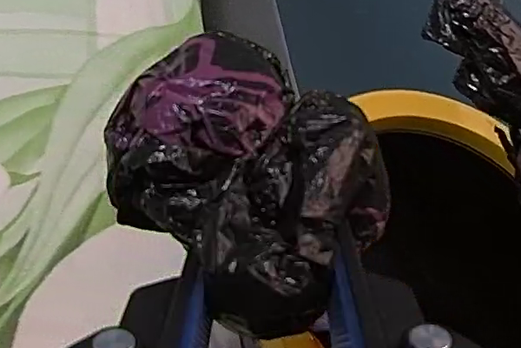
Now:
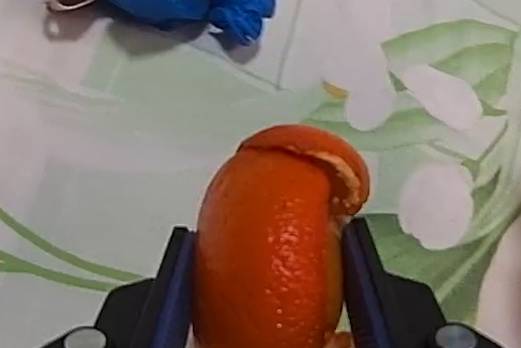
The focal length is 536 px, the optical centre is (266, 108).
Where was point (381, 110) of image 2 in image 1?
out of view
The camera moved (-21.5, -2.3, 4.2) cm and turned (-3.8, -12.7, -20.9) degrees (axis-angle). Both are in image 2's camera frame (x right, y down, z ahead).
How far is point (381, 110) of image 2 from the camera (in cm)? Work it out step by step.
Same point in image 1: out of view, so can't triangulate
Depth by eye: about 26.3 cm
